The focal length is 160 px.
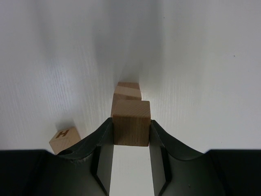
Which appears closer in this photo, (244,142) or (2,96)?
(2,96)

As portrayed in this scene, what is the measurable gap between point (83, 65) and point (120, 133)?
0.122m

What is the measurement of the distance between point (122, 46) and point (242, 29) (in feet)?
0.501

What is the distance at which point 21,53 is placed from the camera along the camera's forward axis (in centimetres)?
20.5

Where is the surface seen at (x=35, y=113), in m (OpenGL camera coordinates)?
(-0.145, -0.021, -0.235)

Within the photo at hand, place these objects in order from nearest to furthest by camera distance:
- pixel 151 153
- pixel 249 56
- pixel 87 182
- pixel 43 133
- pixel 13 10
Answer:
pixel 87 182
pixel 151 153
pixel 13 10
pixel 249 56
pixel 43 133

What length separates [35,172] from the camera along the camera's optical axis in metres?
0.034

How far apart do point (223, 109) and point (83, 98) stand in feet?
0.681

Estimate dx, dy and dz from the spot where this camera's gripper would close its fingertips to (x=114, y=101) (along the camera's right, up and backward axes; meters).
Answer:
(-0.016, 0.020, -0.017)

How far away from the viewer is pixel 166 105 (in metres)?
0.235

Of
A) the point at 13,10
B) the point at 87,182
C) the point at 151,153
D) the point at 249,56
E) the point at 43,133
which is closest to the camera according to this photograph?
the point at 87,182

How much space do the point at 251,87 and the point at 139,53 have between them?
16.6 cm

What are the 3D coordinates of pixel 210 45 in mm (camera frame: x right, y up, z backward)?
(99, 70, -206)

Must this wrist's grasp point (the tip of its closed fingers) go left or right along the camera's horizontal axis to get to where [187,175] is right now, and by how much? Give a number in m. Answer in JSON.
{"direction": "right", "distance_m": 0.020}

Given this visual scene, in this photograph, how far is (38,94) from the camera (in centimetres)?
22.5

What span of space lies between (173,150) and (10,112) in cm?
25.4

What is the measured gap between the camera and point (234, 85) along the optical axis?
0.226m

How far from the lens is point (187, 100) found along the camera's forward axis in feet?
0.762

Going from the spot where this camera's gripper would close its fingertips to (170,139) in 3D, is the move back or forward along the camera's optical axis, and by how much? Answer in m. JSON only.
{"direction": "back", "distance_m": 0.055}

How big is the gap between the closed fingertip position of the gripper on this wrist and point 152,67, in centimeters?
9.7

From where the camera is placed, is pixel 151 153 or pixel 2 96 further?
pixel 2 96

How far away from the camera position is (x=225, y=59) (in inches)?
8.36

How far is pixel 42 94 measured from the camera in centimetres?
22.5

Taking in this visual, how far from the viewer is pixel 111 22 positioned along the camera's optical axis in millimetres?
194

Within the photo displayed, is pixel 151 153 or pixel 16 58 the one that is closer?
pixel 151 153

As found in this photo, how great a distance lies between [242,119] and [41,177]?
0.281 metres

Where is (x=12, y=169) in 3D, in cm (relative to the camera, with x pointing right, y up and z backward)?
(-2.4, -1.4, -3.1)
